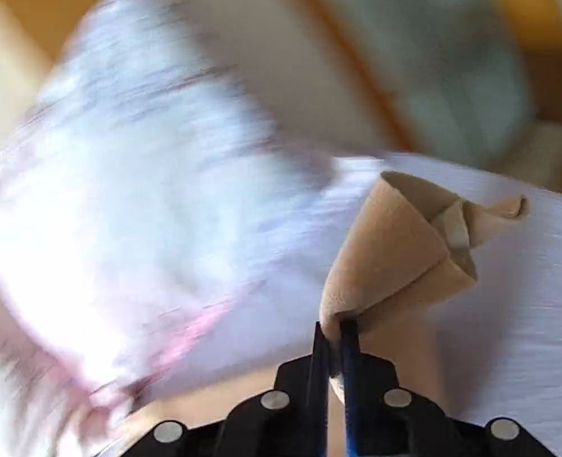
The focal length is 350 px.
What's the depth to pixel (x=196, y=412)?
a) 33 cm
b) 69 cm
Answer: a
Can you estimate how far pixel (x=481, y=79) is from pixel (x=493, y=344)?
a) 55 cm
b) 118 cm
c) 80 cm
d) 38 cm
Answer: b
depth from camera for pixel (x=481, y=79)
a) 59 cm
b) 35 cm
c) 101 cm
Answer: c
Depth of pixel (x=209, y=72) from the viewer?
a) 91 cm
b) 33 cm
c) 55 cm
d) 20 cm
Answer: b
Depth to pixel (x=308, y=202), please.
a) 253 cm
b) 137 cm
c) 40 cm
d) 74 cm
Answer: c
